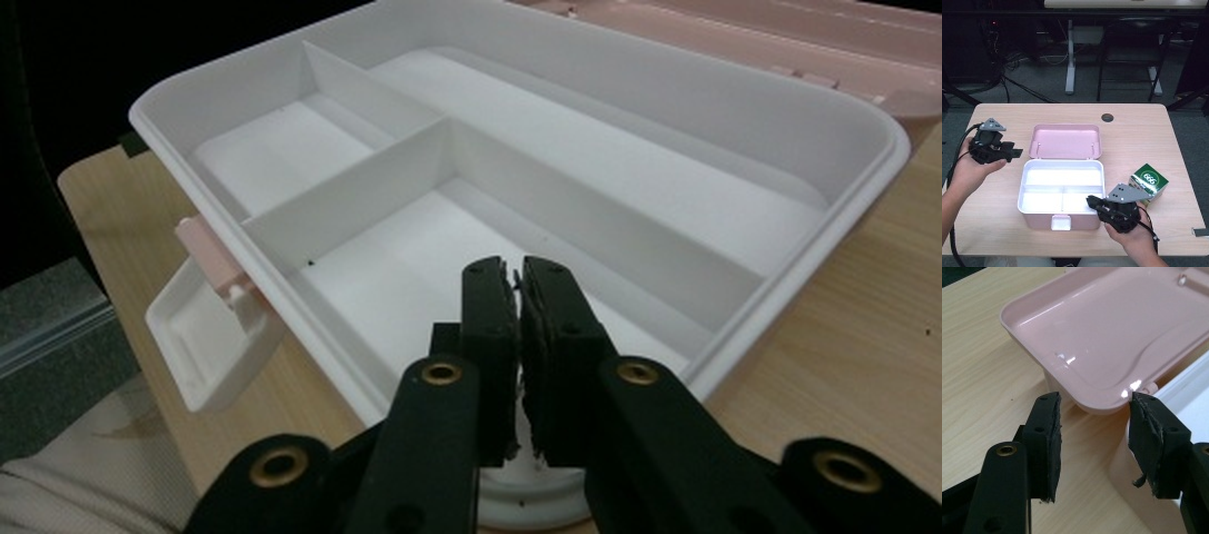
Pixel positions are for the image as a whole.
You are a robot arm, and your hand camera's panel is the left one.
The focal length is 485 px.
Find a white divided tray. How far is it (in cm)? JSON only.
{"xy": [667, 109], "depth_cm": 17.7}
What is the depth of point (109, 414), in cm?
31.2
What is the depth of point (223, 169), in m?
0.19
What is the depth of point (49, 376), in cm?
101.9
